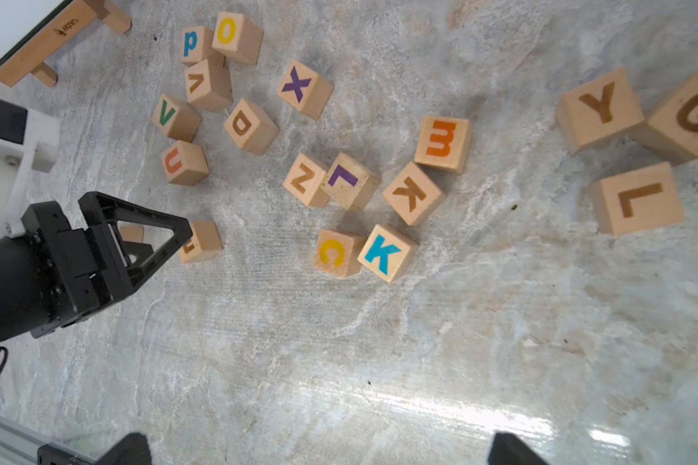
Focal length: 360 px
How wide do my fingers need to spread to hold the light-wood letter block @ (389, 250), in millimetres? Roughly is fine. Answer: 33
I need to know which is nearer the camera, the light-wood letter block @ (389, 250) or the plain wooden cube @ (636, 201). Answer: plain wooden cube
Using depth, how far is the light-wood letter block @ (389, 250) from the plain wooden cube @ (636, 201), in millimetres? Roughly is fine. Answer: 139
